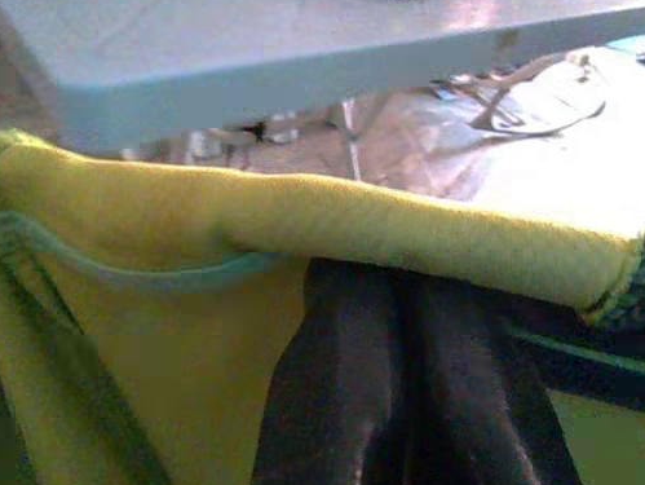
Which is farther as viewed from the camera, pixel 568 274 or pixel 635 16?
pixel 635 16

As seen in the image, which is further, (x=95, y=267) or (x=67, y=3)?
(x=67, y=3)

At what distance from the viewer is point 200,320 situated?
9.5cm

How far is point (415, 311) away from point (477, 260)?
10 mm

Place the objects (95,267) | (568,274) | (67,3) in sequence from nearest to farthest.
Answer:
(568,274) → (95,267) → (67,3)

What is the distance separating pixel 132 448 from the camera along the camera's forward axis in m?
0.116

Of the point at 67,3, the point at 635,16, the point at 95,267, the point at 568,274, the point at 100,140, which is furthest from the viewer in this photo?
the point at 635,16

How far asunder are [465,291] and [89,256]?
0.218 feet

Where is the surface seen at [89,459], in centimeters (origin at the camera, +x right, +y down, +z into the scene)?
(-4.7, 4.4, 11.2)

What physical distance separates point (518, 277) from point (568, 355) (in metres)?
0.020

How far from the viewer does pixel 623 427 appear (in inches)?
3.34

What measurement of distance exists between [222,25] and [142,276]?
38.6cm

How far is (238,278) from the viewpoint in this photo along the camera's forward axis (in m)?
0.085

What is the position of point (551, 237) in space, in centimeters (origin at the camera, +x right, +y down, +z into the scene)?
(3.0, -0.1, 6.7)

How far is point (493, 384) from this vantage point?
58 mm

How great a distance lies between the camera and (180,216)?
0.272ft

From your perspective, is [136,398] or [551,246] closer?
[551,246]

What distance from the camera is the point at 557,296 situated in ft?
0.225

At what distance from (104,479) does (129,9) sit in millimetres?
421

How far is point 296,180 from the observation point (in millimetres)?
73

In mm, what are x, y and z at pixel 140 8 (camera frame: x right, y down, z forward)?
(-151, -195, 443)

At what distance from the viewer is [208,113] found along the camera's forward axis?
0.372 metres
